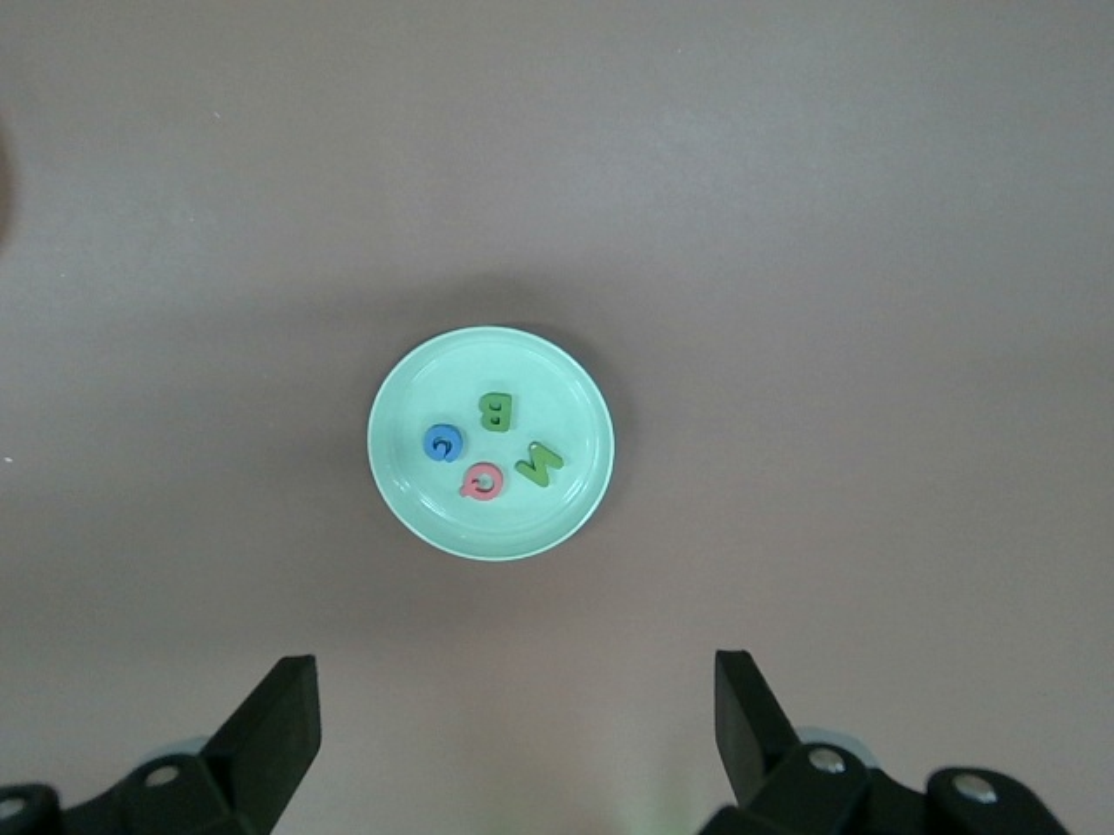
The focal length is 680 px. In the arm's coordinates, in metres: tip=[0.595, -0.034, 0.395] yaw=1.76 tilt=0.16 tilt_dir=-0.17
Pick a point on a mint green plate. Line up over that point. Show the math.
Mint green plate: at (439, 383)
Where the gripper would land: (568, 370)
Gap right in the picture ≈ -0.106 m
Gap up in the picture ≈ -0.013 m
Picture right, in the arm's axes = (cos(yaw), sin(yaw)) = (cos(1.76), sin(1.76)) = (-0.188, 0.982)
Picture up, in the arm's axes = (-sin(yaw), cos(yaw)) = (-0.982, -0.188)
Move = gap right × picture right + gap up × picture up = -0.106 × (-0.188, 0.982) + (-0.013) × (-0.982, -0.188) = (0.033, -0.102) m
Target = tip + move = (0.595, -0.034) + (0.033, -0.102) = (0.628, -0.136) m
Length of the move = √(0.033² + (-0.102)²) = 0.107 m
Already lined up (within 0.02 m)? 0.107 ≥ 0.02, so no
